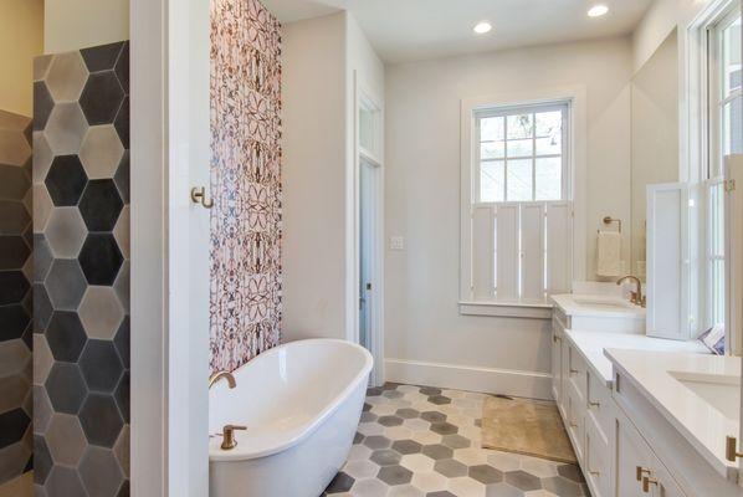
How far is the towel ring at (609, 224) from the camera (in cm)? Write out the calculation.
Opposite edges: (599, 224), (621, 224)
Actual size ≈ 17.8 cm
Size in the image = 621 - 599 = 22 px
Focal length ≈ 370 px
Depth = focal length * actual size / size in the image = 370 * 17.8 / 22 = 299.4 cm
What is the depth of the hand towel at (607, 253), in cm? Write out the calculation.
Opposite edges: (609, 230), (608, 277)
Actual size ≈ 35.7 cm
Size in the image = sqrt((609 - 608)^2 + (277 - 230)^2) = 47 px
Depth = focal length * actual size / size in the image = 370 * 35.7 / 47 = 281.0 cm
